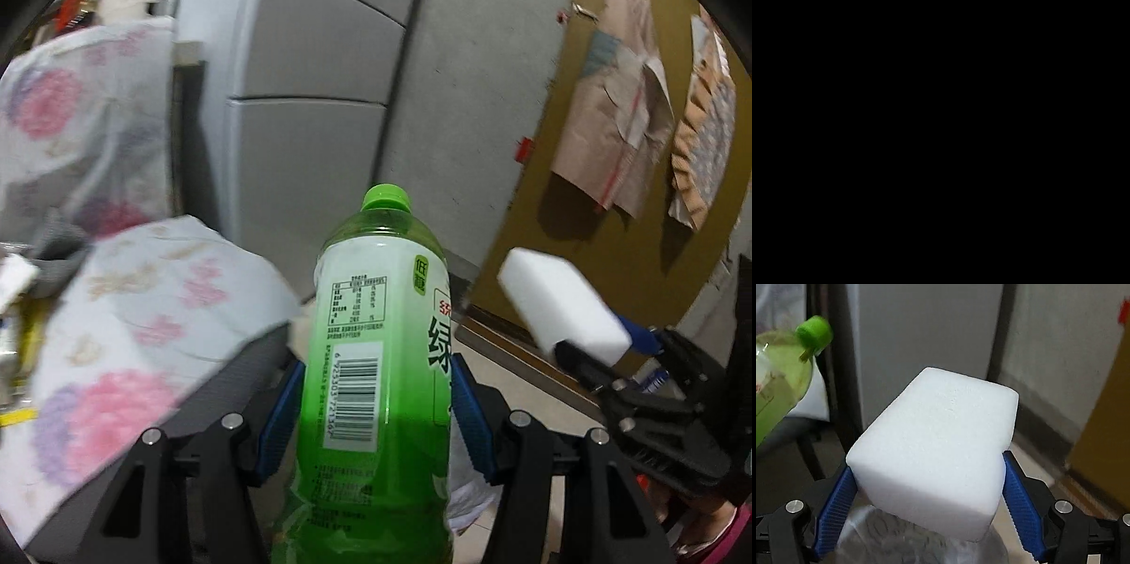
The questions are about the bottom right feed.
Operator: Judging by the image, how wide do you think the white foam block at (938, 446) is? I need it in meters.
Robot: 0.067 meters.
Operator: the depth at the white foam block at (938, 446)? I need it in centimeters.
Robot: 11.1 centimeters.
